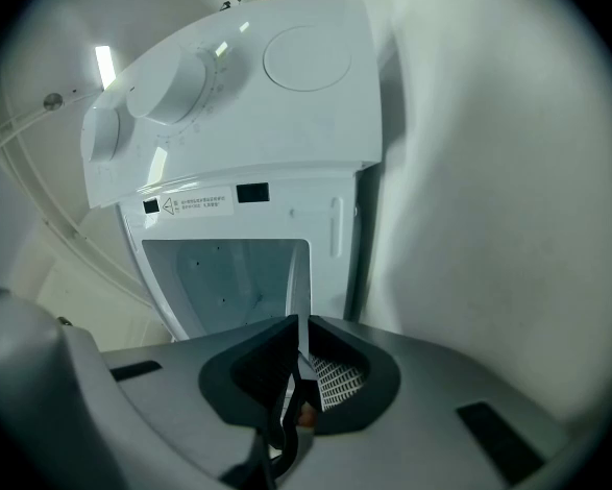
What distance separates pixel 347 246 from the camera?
0.102 meters

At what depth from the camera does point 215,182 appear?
0.089 meters

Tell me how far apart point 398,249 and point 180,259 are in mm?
240

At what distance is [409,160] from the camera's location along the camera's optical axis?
0.201 ft

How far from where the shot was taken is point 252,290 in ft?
1.364

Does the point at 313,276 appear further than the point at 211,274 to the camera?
No

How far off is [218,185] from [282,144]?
0.060 meters

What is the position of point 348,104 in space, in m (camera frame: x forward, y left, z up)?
(0.046, -0.016, 0.052)

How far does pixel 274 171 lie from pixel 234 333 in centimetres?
9.3

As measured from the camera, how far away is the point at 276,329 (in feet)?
0.279

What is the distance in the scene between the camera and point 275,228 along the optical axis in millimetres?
100

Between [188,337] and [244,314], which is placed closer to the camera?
[188,337]

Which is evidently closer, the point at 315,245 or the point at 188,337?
the point at 315,245

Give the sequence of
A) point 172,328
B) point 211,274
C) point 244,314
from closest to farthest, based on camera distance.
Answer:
point 172,328, point 211,274, point 244,314

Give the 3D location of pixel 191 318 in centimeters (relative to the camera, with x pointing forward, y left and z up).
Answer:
(18.1, 16.2, -10.4)

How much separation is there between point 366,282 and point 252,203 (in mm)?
108

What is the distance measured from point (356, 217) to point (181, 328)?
0.246m

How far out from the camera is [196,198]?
0.311 feet

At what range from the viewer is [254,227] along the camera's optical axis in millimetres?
101

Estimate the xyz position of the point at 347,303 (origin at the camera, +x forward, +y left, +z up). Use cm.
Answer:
(13.0, -3.6, -5.1)

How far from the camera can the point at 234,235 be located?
104 millimetres

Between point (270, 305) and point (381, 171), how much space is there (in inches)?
16.44

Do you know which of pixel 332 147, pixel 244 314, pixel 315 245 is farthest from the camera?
pixel 244 314
